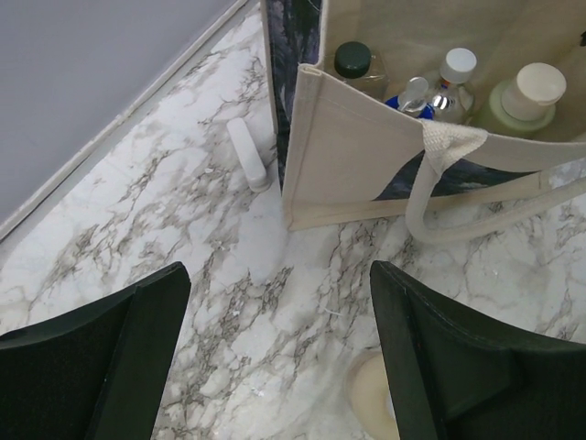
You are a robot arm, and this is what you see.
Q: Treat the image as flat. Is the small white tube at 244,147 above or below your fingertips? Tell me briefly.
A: The small white tube at 244,147 appears above the fingertips in the image.
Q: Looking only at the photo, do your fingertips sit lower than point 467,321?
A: No.
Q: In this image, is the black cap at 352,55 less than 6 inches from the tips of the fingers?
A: no
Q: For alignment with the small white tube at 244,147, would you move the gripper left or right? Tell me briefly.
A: From what I can see, left.
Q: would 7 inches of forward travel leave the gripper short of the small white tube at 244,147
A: yes
